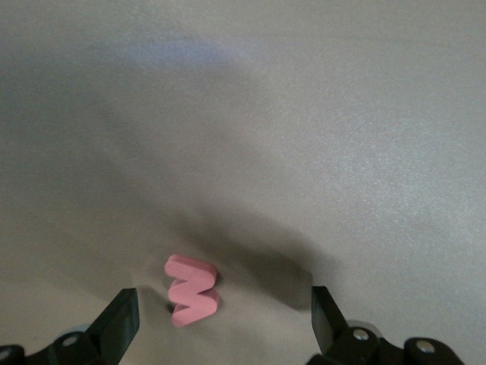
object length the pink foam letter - 3 cm
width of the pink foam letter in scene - 2 cm
